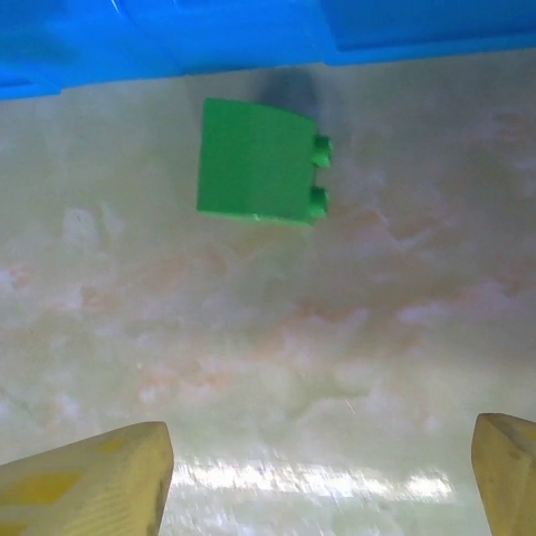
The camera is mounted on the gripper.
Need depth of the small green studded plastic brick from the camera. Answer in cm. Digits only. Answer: 12.3
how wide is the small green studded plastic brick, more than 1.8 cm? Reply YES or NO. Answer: YES
